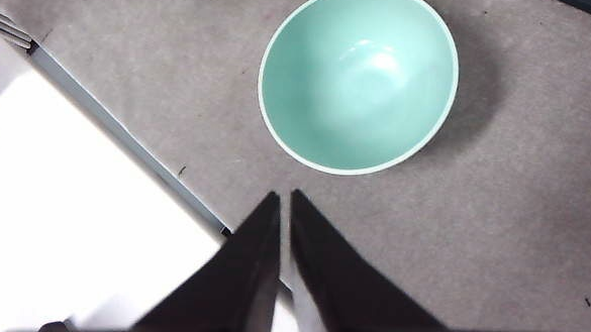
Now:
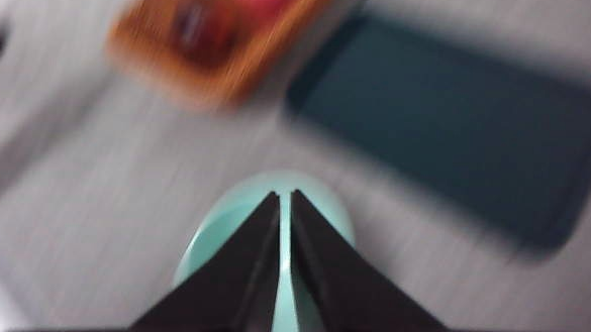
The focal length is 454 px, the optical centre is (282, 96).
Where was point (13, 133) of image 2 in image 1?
out of view
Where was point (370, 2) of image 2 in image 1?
out of view
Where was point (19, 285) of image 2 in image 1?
[94, 105]
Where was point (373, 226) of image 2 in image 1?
[473, 38]
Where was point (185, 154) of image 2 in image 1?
out of view
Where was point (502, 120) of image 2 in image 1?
out of view
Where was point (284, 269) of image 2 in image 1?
[366, 87]
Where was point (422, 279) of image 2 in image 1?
[532, 94]
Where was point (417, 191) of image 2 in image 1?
out of view
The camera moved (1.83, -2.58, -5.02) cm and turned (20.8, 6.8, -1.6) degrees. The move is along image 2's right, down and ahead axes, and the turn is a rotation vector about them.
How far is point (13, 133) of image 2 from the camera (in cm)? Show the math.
In image 1: out of view, so can't triangulate
Depth ≈ 53.6 cm
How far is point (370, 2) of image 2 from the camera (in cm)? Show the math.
In image 1: out of view, so can't triangulate
Depth ≈ 51.4 cm
